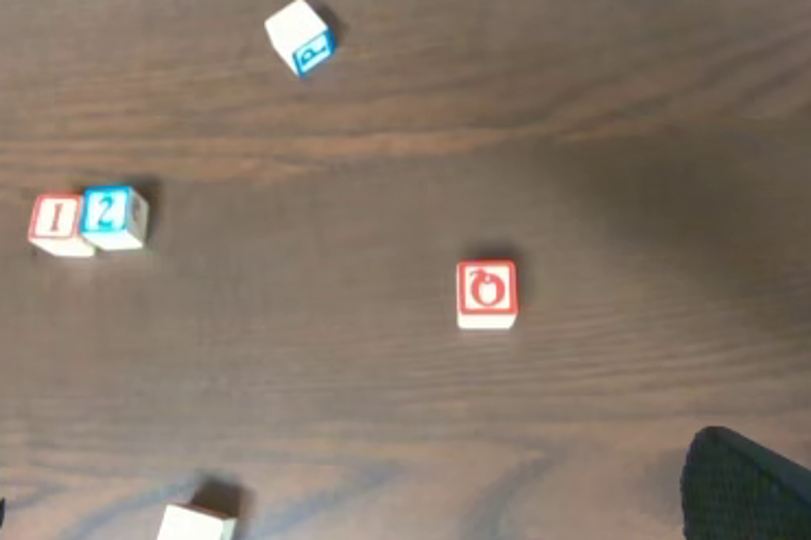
Measured at the fingertips, my distance to the block at (x=195, y=532) is 29.5 cm.
